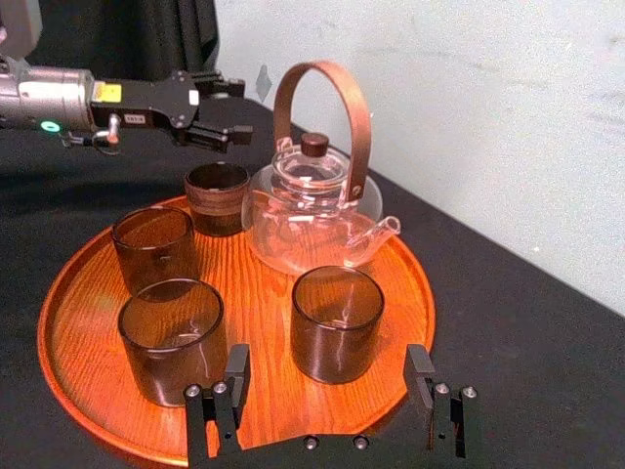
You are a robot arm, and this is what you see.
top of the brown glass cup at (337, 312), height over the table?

6.3 cm.

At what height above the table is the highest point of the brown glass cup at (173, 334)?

6.5 cm.

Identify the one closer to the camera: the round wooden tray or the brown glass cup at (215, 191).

The round wooden tray.

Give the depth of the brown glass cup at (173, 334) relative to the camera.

30.2 cm.

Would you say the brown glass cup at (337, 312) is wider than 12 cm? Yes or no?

No.

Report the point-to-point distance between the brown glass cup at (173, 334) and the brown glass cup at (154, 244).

10.2 cm.

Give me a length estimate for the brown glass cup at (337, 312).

8.5 cm.

